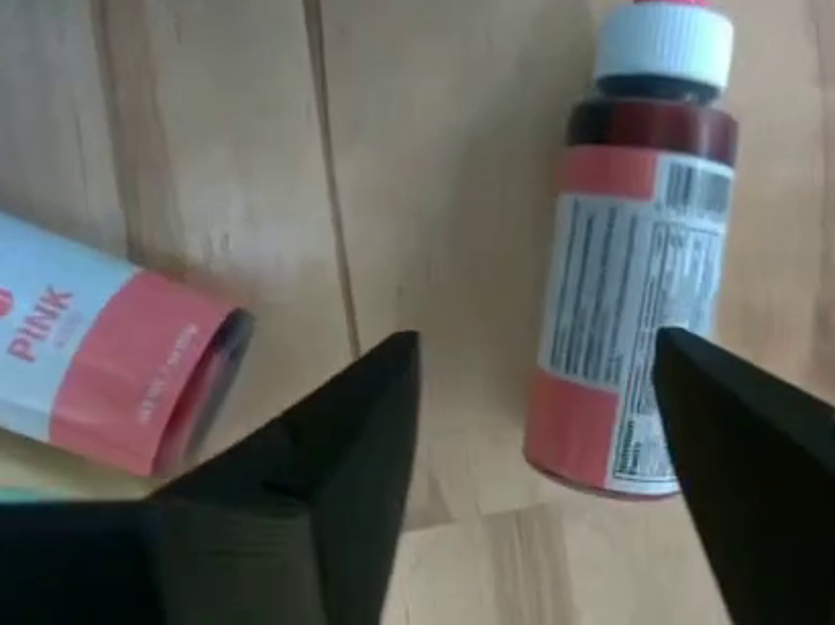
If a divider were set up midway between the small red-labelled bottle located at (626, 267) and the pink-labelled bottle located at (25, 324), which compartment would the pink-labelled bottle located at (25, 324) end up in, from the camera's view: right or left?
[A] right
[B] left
B

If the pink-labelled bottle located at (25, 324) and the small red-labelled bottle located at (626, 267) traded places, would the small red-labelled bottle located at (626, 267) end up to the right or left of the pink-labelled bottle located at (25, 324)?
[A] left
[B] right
A

